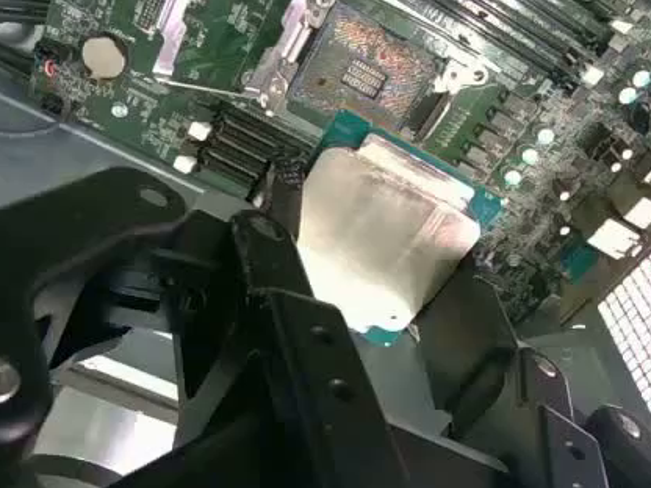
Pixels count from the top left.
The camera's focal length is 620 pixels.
The estimated distance from the surface at (x=600, y=296) to the surface at (x=221, y=394) is 28.6cm.
Depth comparison of the surface at (x=310, y=64) and the surface at (x=543, y=287): the farther is the surface at (x=543, y=287).
Relative to the camera, the surface at (x=221, y=394) sits at a depth of 9.2cm.
